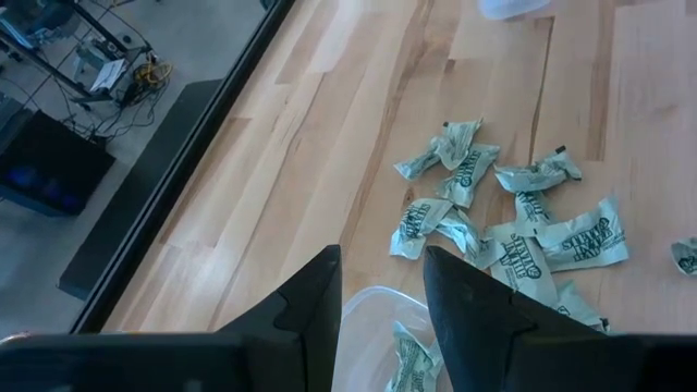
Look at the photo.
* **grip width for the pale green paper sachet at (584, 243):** 1.2 inches
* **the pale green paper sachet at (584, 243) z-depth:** 8.1 inches
